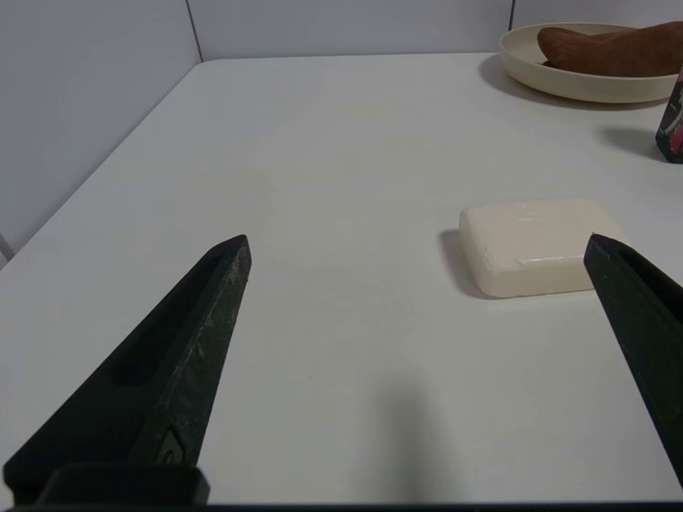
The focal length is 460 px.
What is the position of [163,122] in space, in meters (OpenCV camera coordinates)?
(-0.171, -0.130, 0.457)

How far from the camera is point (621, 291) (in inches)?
3.89

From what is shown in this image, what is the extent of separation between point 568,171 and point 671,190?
0.072 metres

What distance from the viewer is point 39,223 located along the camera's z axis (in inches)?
13.36

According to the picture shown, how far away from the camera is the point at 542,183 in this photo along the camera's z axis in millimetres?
334

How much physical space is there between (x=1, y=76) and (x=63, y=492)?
0.338 m

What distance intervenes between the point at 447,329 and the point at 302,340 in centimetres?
7.4

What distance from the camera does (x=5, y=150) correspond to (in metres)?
0.308

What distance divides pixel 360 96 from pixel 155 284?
0.300 metres

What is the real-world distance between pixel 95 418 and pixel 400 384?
159mm

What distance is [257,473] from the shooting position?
187mm

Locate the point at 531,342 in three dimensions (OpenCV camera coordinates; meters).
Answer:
(0.095, 0.043, 0.222)

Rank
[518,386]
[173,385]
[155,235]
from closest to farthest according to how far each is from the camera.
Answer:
[173,385] < [518,386] < [155,235]

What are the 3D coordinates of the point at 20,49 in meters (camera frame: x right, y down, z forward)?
(-0.214, -0.139, 0.320)

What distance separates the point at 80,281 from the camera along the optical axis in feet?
0.942

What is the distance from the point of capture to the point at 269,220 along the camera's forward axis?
32.1 centimetres

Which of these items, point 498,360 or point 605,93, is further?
point 605,93

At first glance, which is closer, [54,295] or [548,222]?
[548,222]

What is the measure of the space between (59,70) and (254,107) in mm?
169

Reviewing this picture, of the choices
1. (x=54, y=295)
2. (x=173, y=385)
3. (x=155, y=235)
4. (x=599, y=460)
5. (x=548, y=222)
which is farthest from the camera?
(x=155, y=235)

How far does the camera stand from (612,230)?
0.239 m

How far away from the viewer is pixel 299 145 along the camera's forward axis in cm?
40.3

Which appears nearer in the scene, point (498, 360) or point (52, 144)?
point (498, 360)
